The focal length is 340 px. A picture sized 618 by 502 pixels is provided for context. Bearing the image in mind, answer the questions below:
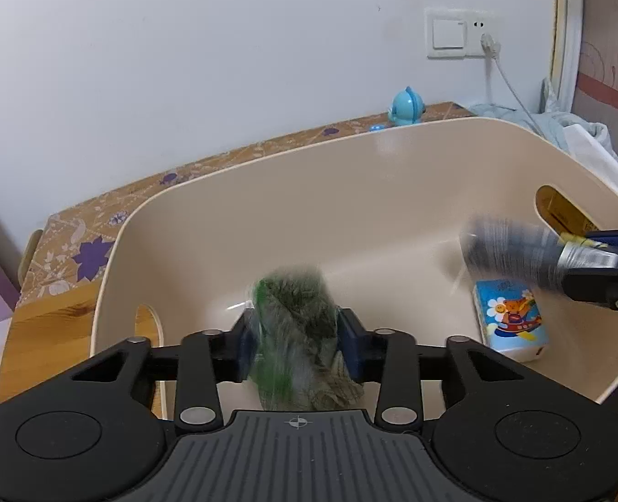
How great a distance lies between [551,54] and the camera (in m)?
0.55

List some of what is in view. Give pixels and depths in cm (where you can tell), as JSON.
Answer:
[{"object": "floral patterned cloth", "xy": [85, 236], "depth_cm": 38.8}, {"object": "box", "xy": [524, 252]}, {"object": "tub", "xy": [345, 191], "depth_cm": 24.6}, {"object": "tissue pack", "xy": [510, 319], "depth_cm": 21.2}, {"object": "blue toy", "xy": [407, 106], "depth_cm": 42.9}, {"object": "switch plate", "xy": [459, 33], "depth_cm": 47.1}]

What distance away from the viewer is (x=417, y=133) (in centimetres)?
23.3

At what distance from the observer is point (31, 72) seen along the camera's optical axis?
0.993 feet

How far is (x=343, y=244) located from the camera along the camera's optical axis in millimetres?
275

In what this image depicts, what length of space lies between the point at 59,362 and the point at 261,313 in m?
0.27

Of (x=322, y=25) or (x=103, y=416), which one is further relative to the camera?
(x=322, y=25)

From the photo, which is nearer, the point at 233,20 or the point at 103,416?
the point at 103,416

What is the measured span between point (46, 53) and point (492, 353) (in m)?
0.54

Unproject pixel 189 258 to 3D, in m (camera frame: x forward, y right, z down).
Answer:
(0.236, -0.085, 0.006)

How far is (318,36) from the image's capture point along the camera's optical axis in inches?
16.61

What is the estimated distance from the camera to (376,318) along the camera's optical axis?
25.5cm

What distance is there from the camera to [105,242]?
1.217 feet

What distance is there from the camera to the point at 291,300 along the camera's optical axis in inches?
5.20

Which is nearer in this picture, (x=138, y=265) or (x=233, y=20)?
(x=138, y=265)

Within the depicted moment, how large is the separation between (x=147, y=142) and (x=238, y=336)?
43.7 cm

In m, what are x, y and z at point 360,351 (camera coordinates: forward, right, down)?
(0.106, 0.017, 0.032)

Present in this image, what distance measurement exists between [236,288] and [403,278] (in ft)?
0.45
